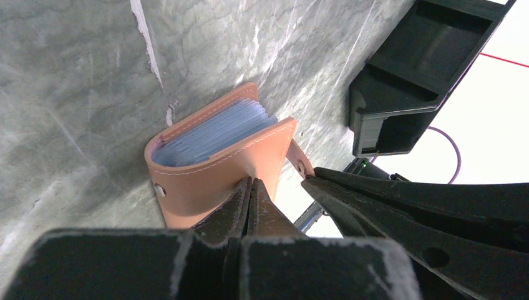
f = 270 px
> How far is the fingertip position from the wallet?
About 3.1 cm.
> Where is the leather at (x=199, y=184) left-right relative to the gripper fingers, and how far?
It comes to 2.2 cm left.
